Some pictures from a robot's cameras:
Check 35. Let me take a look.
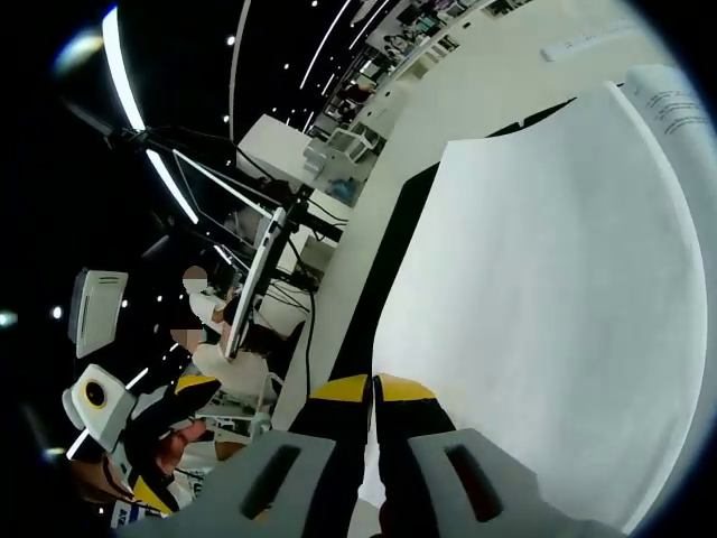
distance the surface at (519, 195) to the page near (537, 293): 6 cm
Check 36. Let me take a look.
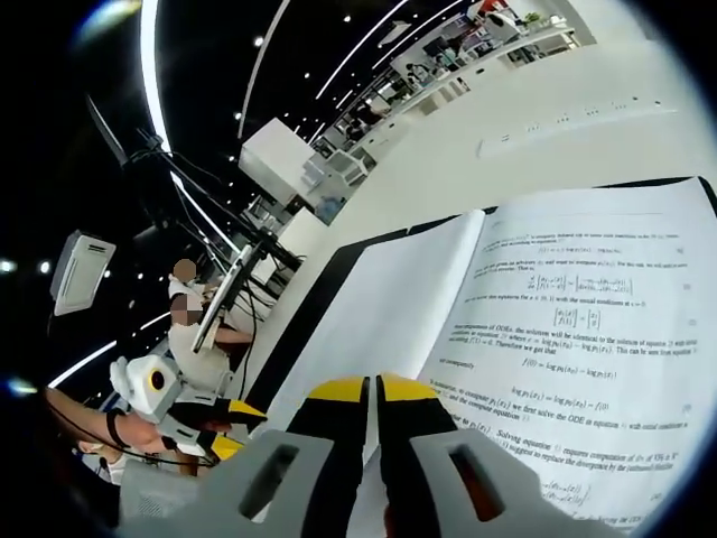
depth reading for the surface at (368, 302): 22 cm
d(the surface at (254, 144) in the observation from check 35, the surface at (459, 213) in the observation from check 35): 472 cm
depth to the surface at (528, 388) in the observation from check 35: 7 cm
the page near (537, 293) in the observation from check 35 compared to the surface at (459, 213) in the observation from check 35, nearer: the page near (537, 293) in the observation from check 35
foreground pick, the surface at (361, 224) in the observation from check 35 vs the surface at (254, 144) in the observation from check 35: the surface at (361, 224) in the observation from check 35
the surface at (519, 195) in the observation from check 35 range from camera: 11 cm
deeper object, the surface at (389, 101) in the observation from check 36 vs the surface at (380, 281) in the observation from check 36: the surface at (389, 101) in the observation from check 36
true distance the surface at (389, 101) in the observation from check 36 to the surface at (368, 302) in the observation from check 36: 545 cm
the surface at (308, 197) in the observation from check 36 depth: 407 cm
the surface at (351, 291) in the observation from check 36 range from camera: 27 cm
